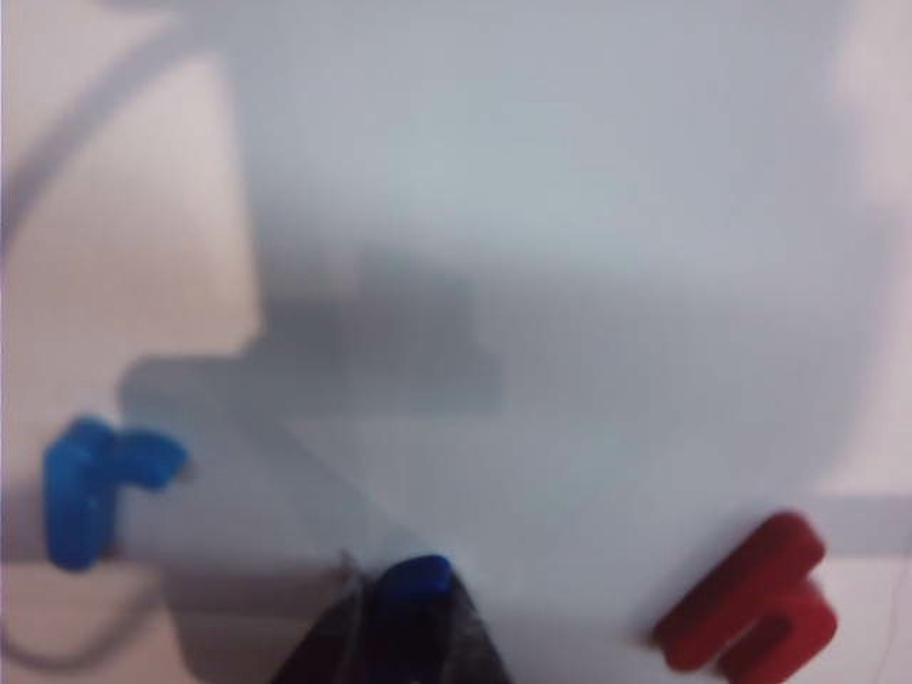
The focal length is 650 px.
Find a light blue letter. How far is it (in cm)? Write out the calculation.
Location: (93, 478)
Opposite edges: (44, 536), (142, 428)
Size in the image = √((142 − 44)² + (536 − 428)²) = 146 px
Real size ≈ 2.0 cm
Distance = focal length × real size / size in the image = 650 × 2.0 / 146 = 8.9 cm
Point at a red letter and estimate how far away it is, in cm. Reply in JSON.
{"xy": [748, 606], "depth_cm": 9.6}
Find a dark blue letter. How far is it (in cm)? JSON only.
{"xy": [415, 577], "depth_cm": 9.4}
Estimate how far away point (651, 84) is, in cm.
6.9
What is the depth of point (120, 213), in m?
0.074
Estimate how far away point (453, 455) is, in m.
0.088
